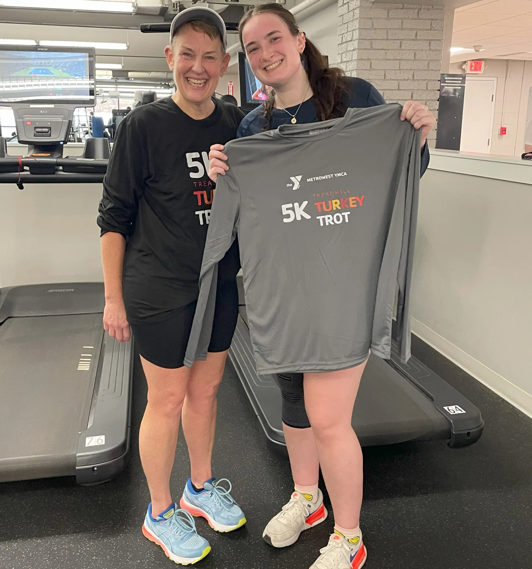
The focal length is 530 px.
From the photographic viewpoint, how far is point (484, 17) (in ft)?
25.3

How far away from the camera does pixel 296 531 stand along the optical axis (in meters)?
1.81

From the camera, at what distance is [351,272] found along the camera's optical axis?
146 centimetres

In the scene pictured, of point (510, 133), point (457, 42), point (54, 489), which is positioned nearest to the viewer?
point (54, 489)

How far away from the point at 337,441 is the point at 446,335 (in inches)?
82.5

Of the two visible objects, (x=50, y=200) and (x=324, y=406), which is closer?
(x=324, y=406)

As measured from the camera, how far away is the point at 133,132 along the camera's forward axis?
1434 mm

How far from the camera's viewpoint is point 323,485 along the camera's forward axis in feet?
6.90

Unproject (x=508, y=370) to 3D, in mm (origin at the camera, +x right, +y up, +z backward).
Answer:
(1307, -464, -2876)

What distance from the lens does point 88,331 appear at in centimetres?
323

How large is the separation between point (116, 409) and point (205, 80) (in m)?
1.48

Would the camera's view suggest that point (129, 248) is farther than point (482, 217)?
No

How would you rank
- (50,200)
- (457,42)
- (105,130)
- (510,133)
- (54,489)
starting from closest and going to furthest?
1. (54,489)
2. (50,200)
3. (105,130)
4. (457,42)
5. (510,133)

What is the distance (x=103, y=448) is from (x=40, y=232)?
2.35 metres

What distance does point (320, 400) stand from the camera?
154 centimetres

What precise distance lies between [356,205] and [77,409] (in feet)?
5.27

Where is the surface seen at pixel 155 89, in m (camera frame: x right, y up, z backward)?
(-3.35, 5.93, -15.94)

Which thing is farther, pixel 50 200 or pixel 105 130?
pixel 105 130

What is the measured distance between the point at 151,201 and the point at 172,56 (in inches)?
16.7

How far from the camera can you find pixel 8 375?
2635 millimetres

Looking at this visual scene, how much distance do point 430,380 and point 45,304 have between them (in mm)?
2489

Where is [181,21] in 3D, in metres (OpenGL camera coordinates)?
(-0.23, 0.72, -1.44)

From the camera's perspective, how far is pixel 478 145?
11514 mm
